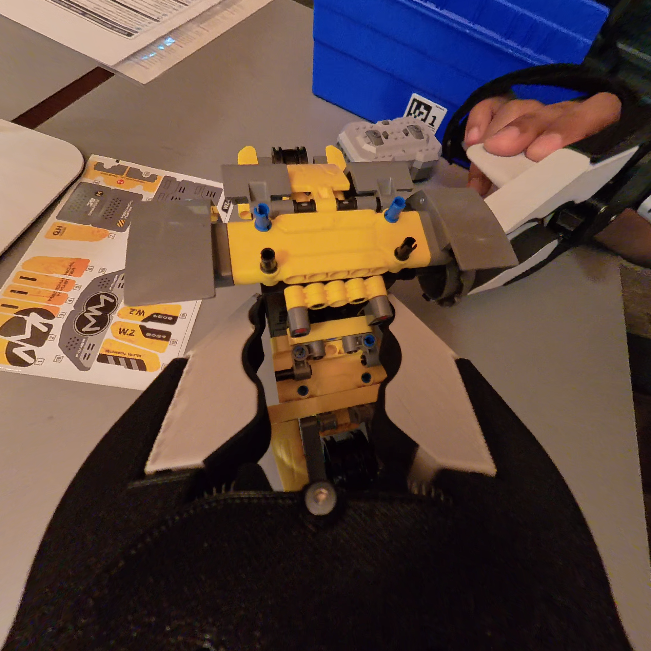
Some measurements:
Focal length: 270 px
Q1. Measure how far the grey table @ (528, 387) and the spot at pixel (397, 363) are from each other. I need it in centimetres.
A1. 20.1 centimeters

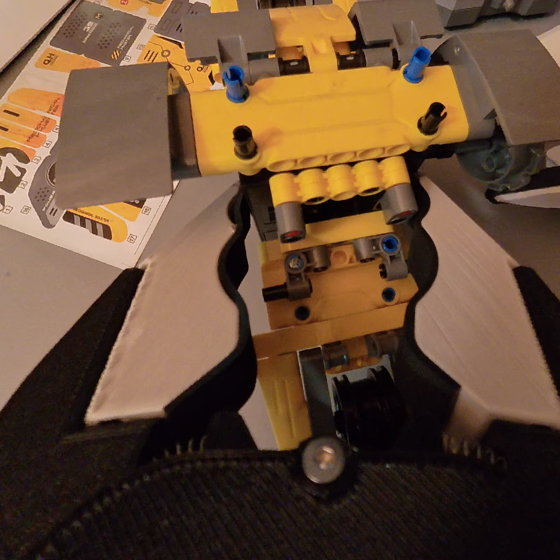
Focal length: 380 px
Q2. Measure how far the sticker sheet @ (43, 133) and the spot at pixel (124, 169) are from each other. I need it in centimetres.
A2. 19.9 centimeters

